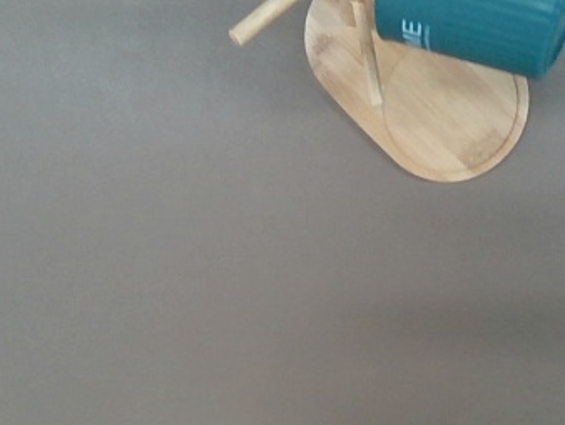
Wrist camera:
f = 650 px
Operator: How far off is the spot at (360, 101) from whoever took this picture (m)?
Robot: Its depth is about 0.581 m.
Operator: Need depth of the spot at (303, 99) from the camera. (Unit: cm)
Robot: It's roughly 59.4 cm from the lens.
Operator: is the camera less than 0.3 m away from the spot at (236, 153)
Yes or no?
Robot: no
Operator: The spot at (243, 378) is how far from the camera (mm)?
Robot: Roughly 630 mm from the viewpoint.
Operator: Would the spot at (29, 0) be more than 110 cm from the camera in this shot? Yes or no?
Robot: no
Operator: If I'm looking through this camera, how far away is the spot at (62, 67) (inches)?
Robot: It's 23.9 in away.
